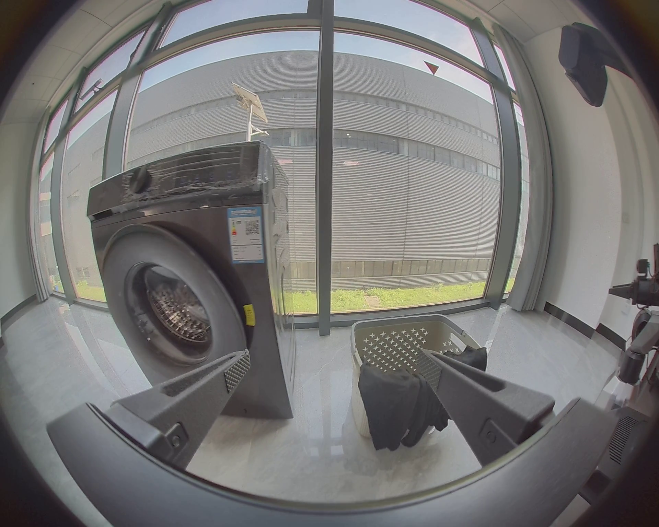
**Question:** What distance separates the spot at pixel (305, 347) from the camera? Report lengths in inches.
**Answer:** approximately 36.4 inches

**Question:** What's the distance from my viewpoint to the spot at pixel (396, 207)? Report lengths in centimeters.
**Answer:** approximately 99.7 centimeters

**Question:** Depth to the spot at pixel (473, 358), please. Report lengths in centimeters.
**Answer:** approximately 35.0 centimeters

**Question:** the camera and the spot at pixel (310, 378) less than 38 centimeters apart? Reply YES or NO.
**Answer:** NO

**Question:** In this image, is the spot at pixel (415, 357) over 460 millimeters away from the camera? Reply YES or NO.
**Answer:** YES

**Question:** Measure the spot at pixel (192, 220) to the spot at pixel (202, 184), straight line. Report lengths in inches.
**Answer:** approximately 3.0 inches

